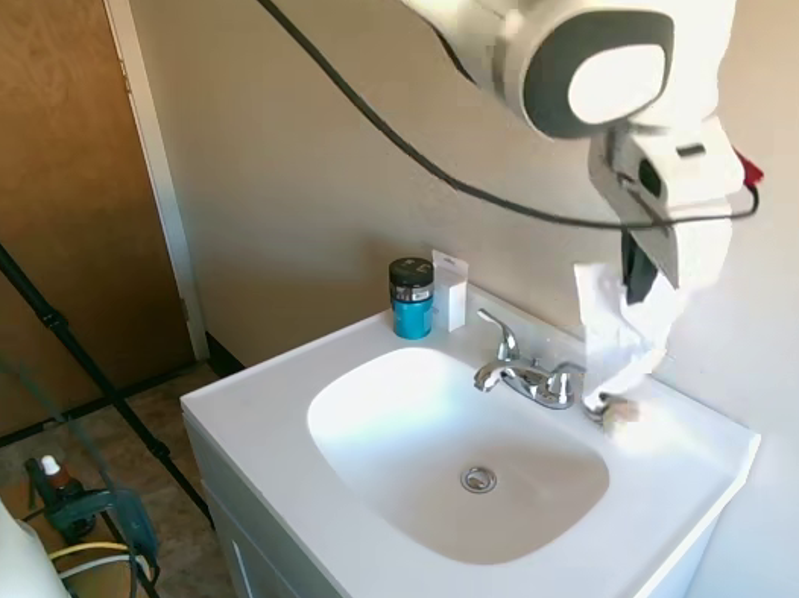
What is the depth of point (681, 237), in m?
0.452
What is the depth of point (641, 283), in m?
0.591
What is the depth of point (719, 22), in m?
0.399
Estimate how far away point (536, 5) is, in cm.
38.0
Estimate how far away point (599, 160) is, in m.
0.580
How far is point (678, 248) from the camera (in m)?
0.460
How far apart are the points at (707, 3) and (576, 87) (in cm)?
10.6
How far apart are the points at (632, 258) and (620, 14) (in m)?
0.255
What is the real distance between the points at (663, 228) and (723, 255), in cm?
5.2
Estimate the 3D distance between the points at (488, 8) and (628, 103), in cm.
12.3
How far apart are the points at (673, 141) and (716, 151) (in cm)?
3.2
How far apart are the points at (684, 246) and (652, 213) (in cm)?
5.9
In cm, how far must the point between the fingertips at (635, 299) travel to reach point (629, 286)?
2.7
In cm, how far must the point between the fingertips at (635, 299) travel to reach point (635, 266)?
5.8
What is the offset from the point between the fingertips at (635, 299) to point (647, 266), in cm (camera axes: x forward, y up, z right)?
-5.4, 2.8, -0.4
